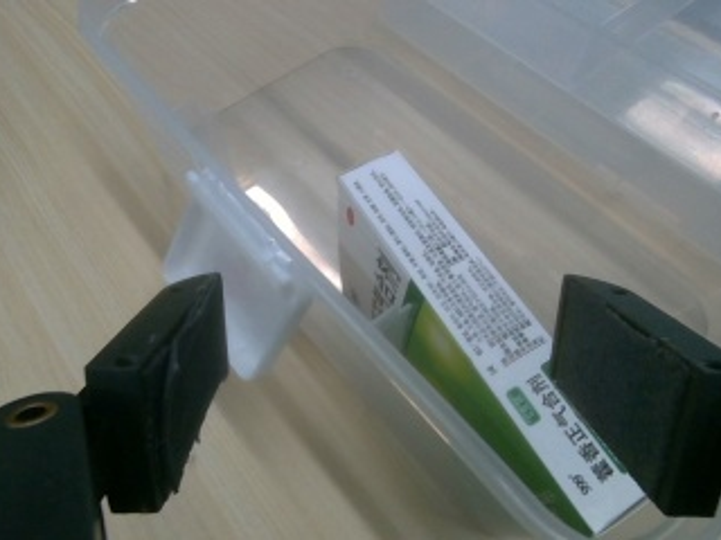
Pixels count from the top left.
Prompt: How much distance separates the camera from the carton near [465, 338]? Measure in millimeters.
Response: 154

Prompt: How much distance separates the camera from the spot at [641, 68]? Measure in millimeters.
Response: 356

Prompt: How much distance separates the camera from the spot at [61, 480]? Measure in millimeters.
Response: 51

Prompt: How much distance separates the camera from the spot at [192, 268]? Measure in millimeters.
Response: 204

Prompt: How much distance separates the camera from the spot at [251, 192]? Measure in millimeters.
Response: 299

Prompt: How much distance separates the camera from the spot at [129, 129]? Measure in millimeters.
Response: 321

